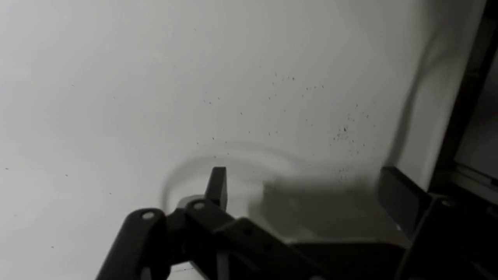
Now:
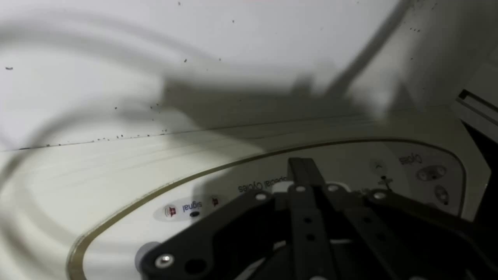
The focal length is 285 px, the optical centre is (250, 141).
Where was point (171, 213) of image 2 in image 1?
out of view
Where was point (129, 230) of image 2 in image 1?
out of view
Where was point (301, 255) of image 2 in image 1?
on the gripper
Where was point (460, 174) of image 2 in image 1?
out of view
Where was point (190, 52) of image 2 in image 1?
hidden
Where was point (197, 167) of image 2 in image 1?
out of view
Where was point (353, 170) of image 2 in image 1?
out of view
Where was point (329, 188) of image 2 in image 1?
on the gripper
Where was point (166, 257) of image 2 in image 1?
on the gripper
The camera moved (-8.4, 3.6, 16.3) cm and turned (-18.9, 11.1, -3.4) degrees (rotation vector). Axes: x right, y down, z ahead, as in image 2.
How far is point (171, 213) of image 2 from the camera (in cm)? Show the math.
In image 1: out of view, so can't triangulate
Depth by eye ≈ 18.6 cm
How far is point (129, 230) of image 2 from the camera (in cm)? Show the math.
In image 1: out of view, so can't triangulate
Depth by eye ≈ 17.5 cm
